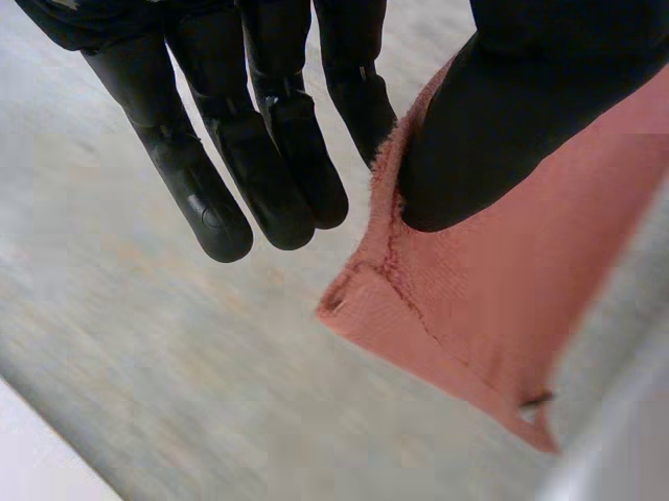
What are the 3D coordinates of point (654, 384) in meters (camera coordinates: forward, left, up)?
(0.435, -0.342, -0.140)

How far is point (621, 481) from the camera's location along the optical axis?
1.269 feet

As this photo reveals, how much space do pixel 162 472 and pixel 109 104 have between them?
0.50 m

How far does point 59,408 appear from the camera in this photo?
515 millimetres

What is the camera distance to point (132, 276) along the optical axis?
539 mm

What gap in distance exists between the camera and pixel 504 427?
0.47 m

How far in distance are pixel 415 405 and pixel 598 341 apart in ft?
0.76

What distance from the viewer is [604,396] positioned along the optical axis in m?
0.47

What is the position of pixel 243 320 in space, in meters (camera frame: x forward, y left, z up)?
(0.521, 0.117, -0.085)

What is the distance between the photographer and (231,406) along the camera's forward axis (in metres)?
0.51

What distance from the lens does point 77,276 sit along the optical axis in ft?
1.78

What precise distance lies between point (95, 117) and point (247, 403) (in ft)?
1.48

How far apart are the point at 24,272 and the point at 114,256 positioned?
0.12 m

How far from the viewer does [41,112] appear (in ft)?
1.92

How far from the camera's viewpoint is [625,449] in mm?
410

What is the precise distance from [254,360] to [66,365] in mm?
246

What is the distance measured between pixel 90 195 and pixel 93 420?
29.6 centimetres

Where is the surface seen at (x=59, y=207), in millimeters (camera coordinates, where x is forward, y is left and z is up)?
(560, 380, 65)
